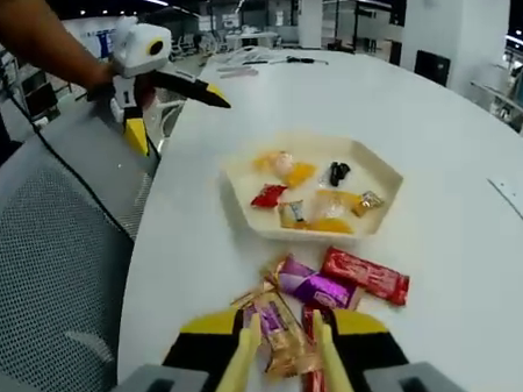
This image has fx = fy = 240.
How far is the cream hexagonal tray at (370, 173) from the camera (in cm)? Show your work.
Real span ≈ 20.7 cm
Opposite edges: (232, 184), (398, 190)
Span in the image = √((398 - 232)² + (190 - 184)²) = 166 px
Distance from the camera = focal length × real span / span in the image = 240 × 20.7 / 166 = 29.9 cm
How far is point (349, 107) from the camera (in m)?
0.562
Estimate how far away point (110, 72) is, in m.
0.244
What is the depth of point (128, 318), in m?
0.173
